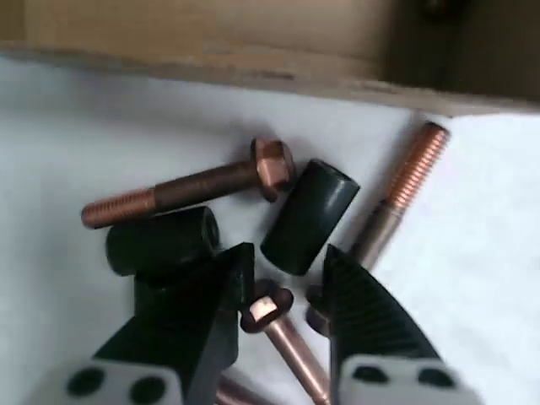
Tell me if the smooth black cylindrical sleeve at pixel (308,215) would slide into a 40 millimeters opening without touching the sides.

yes

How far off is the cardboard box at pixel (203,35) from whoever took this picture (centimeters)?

12.6 centimeters

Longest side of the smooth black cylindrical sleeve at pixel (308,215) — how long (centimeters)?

3.9 centimeters

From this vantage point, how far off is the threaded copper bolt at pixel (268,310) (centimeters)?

13.1 centimeters

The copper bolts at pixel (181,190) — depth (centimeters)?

13.4 centimeters

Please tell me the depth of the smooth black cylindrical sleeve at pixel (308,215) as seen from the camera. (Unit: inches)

4.8 inches

